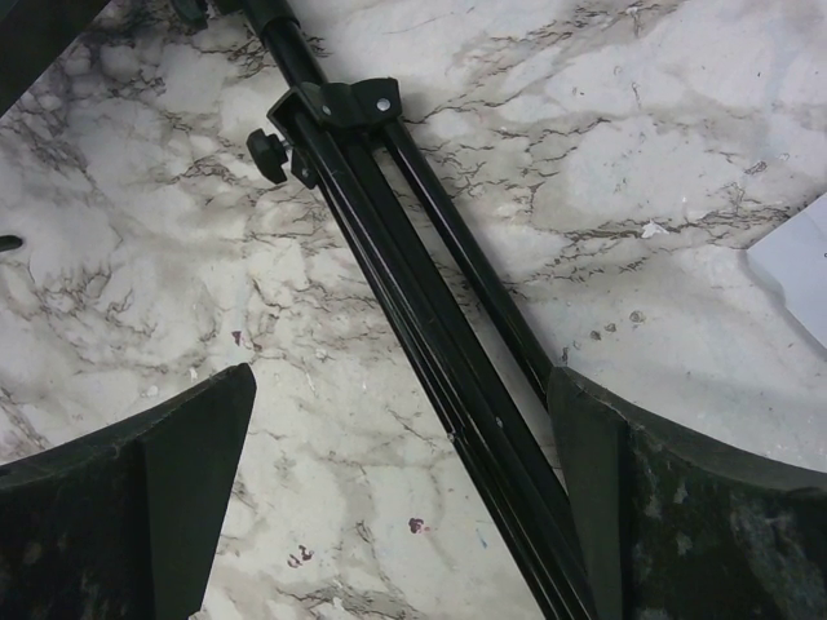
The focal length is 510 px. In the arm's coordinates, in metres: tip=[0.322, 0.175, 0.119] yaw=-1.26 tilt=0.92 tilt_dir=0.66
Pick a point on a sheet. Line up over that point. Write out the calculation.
Sheet: pixel (801, 258)
Going straight down, the gripper lands at: (464, 358)
Offset right in the image ≈ 0.119 m
Offset up in the image ≈ 0.037 m
Image right, in the arm's axes = (cos(yaw), sin(yaw)) = (cos(-1.26), sin(-1.26)) = (0.306, -0.952)
Image up, in the arm's axes = (-sin(yaw), cos(yaw)) = (0.952, 0.306)
Move = offset right × image right + offset up × image up = 0.119 × (0.306, -0.952) + 0.037 × (0.952, 0.306) = (0.072, -0.102) m
Goal = tip + move = (0.322, 0.175) + (0.072, -0.102) = (0.394, 0.073) m
Distance to move = √(0.072² + (-0.102)²) = 0.125 m
Lined up before moving (within 0.02 m)? 0.125 ≥ 0.02, so no
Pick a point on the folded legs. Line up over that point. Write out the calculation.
Folded legs: pixel (427, 297)
Going straight down, the gripper lands at: (464, 358)
Offset right in the image ≈ -0.016 m
Offset up in the image ≈ 0.025 m
Image right, in the arm's axes = (cos(yaw), sin(yaw)) = (cos(-1.26), sin(-1.26)) = (0.306, -0.952)
Image up, in the arm's axes = (-sin(yaw), cos(yaw)) = (0.952, 0.306)
Move = offset right × image right + offset up × image up = -0.016 × (0.306, -0.952) + 0.025 × (0.952, 0.306) = (0.019, 0.023) m
Goal = tip + move = (0.322, 0.175) + (0.019, 0.023) = (0.341, 0.198) m
Distance to move = √(0.019² + 0.023²) = 0.030 m
Lined up before moving (within 0.02 m)? 0.030 ≥ 0.02, so no
